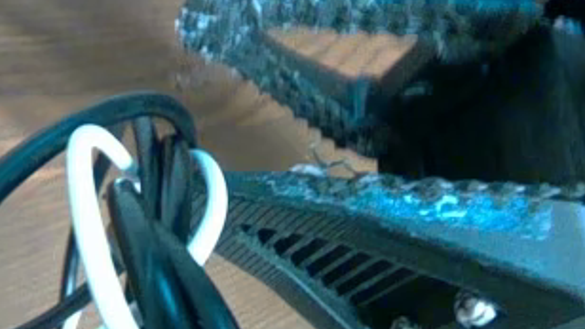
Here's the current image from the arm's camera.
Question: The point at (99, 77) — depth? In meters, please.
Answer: 0.393 m from the camera.

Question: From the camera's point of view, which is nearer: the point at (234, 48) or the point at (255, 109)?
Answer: The point at (234, 48) is nearer.

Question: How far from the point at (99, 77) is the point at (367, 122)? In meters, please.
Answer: 0.266 m

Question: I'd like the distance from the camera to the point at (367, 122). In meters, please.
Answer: Roughly 0.176 m from the viewpoint.

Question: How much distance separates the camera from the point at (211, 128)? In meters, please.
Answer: 0.448 m, roughly.

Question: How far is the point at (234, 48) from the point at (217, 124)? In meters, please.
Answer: About 0.312 m.

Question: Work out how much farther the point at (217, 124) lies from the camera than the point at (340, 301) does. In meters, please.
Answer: Roughly 0.314 m.

